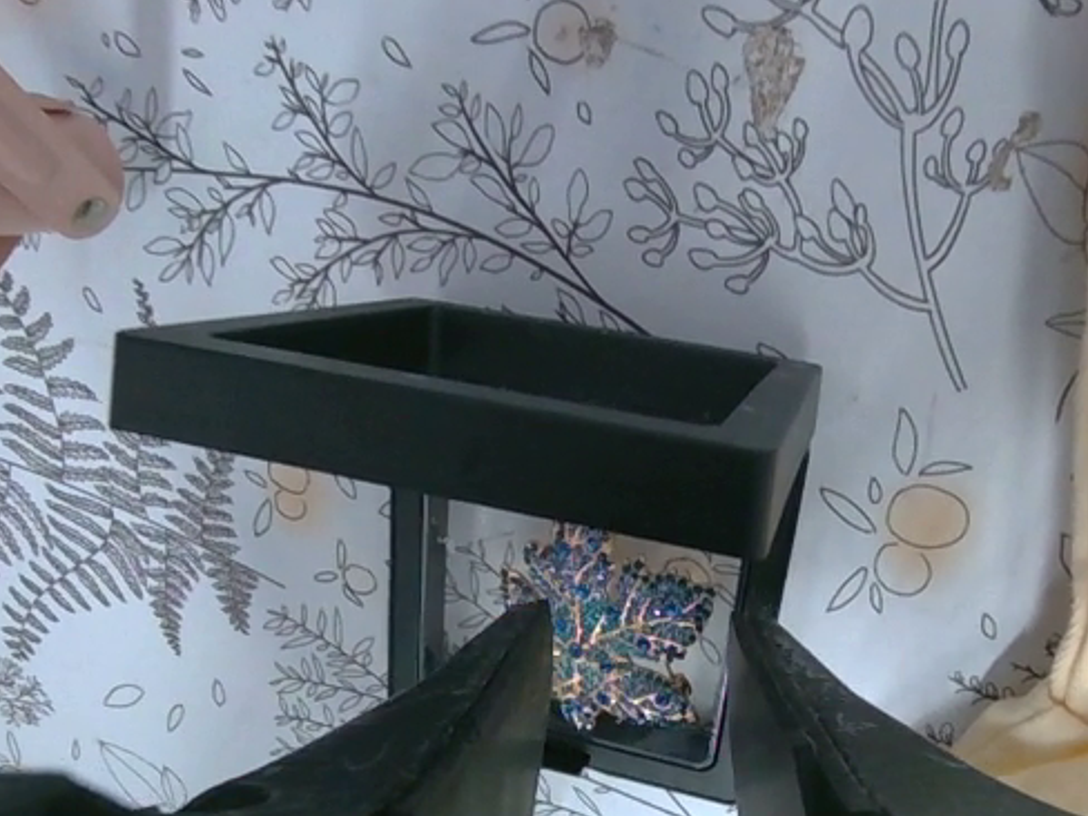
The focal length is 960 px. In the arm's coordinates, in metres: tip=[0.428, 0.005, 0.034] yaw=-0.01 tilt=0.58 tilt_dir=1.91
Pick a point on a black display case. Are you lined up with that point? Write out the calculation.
Black display case: pixel (632, 435)
Spot straight below the gripper: (648, 611)
Gap right in the picture ≈ 0.013 m
Gap up in the picture ≈ 0.046 m
Picture right, in the arm's axes = (cos(yaw), sin(yaw)) = (cos(-0.01), sin(-0.01)) = (1.000, -0.010)
Picture up, in the arm's axes = (-sin(yaw), cos(yaw)) = (0.010, 1.000)
Move = gap right × picture right + gap up × picture up = 0.013 × (1.000, -0.010) + 0.046 × (0.010, 1.000) = (0.013, 0.046) m
New position = tip + move = (0.428, 0.005) + (0.013, 0.046) = (0.441, 0.051) m
Distance to move = √(0.013² + 0.046²) = 0.048 m
Lined up (within 0.02 m)? 0.048 ≥ 0.02, so no
